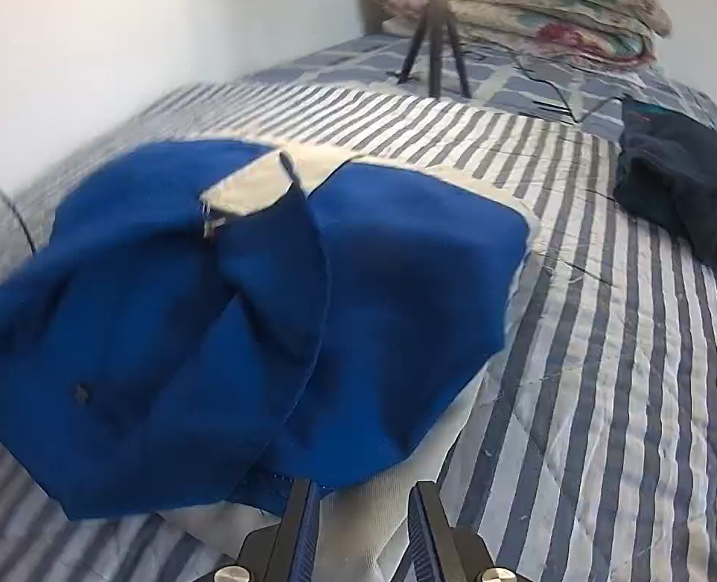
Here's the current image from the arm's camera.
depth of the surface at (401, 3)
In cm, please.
About 101.5 centimetres.
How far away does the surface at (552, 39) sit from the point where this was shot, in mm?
About 917 millimetres.
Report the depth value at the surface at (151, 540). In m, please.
About 0.171 metres.
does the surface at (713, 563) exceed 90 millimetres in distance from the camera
Yes.
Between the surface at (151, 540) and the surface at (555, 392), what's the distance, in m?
About 0.216 metres.
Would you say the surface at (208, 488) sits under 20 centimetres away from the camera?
Yes.
